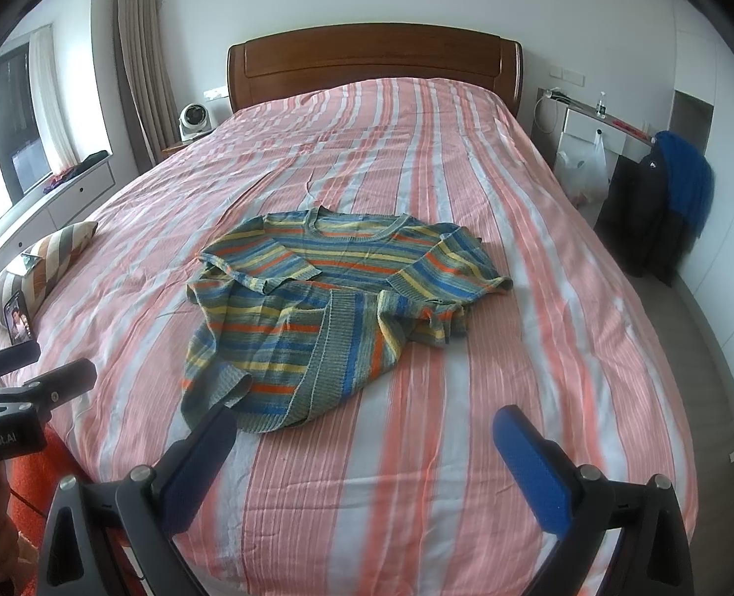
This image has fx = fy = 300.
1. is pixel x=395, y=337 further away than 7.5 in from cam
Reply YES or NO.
YES
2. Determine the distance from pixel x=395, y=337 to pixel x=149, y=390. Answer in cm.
~29.2 cm
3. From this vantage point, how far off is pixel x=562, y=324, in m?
~0.344 m
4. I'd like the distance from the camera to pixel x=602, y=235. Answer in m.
~1.432 m
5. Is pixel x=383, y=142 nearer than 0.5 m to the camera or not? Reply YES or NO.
NO
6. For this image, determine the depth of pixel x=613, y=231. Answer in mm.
~1362 mm
